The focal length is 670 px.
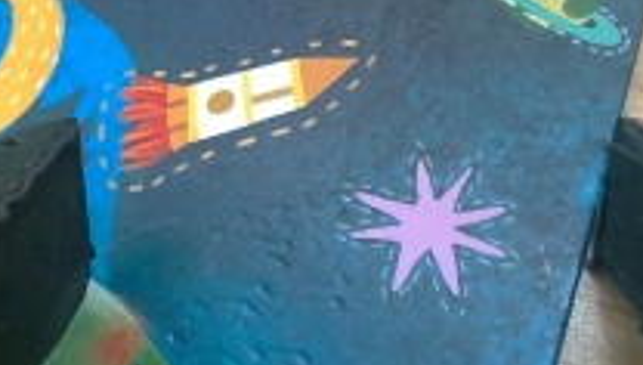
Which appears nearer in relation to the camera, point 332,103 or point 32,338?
point 32,338

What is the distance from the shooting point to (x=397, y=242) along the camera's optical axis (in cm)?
10.2

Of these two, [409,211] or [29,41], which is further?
[29,41]

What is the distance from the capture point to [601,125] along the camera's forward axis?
3.87 inches

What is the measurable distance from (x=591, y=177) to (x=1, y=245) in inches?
2.83

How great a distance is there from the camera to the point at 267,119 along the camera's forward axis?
0.370 ft

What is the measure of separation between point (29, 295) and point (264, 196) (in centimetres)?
4.1

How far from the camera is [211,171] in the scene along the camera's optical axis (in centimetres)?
11.1

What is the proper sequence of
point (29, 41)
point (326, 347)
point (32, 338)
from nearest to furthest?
point (32, 338) → point (326, 347) → point (29, 41)

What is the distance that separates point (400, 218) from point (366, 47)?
0.031 metres

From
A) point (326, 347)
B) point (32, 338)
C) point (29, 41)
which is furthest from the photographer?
point (29, 41)

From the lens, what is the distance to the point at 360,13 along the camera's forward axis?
0.118 meters

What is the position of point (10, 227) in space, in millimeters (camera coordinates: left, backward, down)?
(34, -71, 5)

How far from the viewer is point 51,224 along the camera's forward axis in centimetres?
8.2

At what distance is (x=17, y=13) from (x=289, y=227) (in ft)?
0.244

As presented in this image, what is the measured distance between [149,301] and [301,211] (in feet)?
0.089

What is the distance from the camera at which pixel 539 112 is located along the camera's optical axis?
0.107m

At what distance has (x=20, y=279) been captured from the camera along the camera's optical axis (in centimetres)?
7.4

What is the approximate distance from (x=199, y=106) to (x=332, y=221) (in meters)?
0.032

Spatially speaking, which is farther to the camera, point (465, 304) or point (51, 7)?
point (51, 7)

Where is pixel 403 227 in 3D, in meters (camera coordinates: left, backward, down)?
(-0.012, -0.103, 0.006)

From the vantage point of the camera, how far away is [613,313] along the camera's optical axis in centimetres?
10.3

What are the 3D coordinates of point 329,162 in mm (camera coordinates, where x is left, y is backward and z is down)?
(-1, -108, -3)
